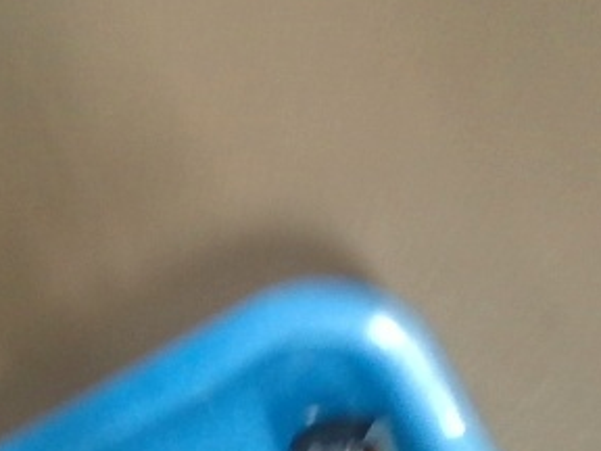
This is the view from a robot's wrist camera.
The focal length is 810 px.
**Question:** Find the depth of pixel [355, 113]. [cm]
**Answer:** The range from the camera to pixel [355, 113] is 24 centimeters.

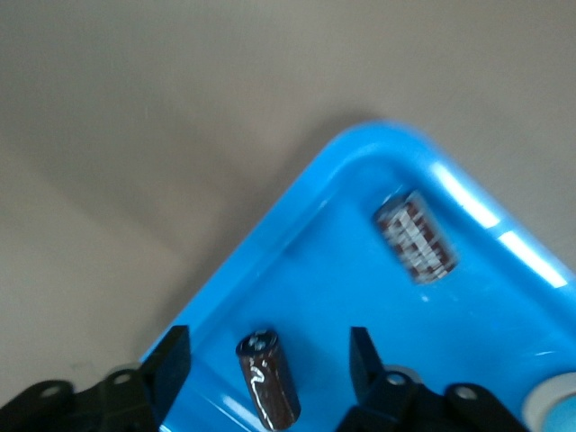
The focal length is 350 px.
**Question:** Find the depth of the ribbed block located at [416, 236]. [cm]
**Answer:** The range from the camera to the ribbed block located at [416, 236] is 19 centimeters.

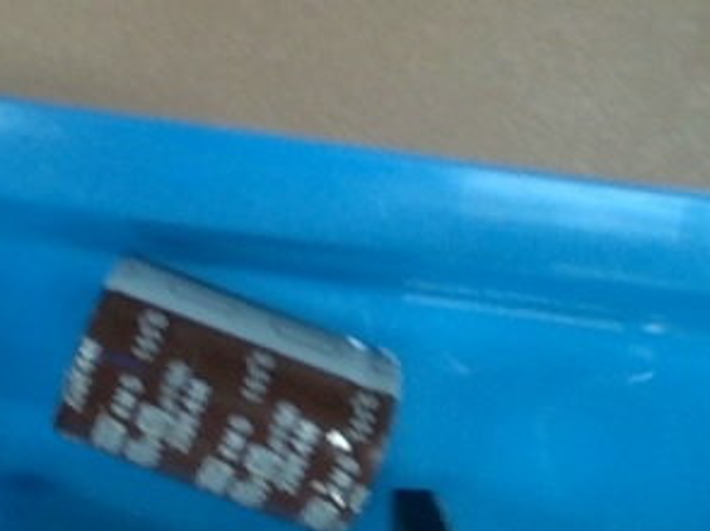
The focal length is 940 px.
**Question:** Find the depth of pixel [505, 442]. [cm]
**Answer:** The range from the camera to pixel [505, 442] is 16 centimeters.

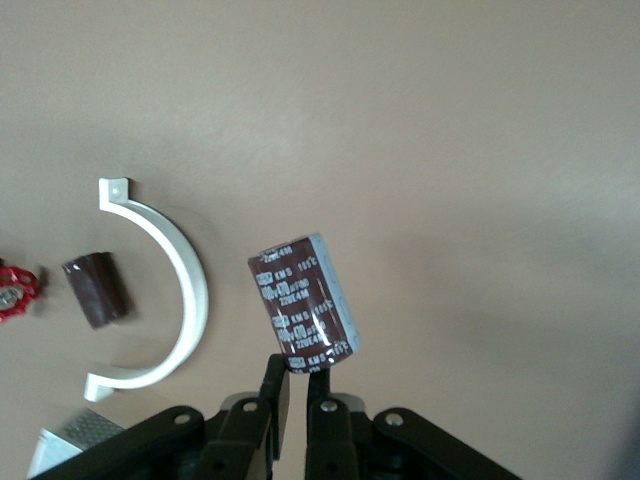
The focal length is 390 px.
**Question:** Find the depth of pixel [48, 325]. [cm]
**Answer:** The range from the camera to pixel [48, 325] is 36 centimeters.

